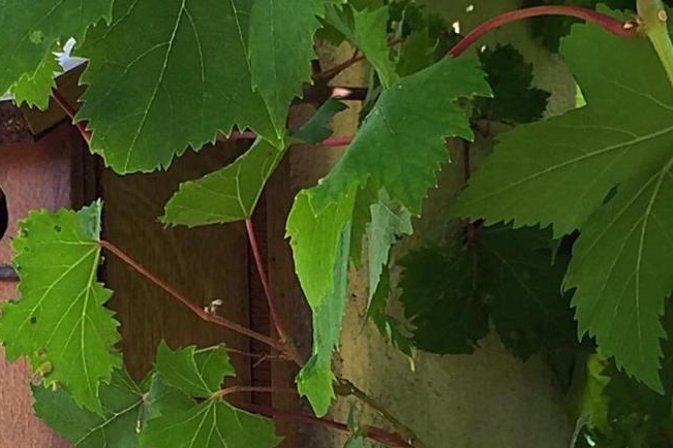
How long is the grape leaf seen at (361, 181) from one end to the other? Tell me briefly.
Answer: The estimated length of the grape leaf seen at (361, 181) is 12.6 centimeters.
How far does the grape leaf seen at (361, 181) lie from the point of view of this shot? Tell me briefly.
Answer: The z-distance from the camera to the grape leaf seen at (361, 181) is 74.4 centimeters.
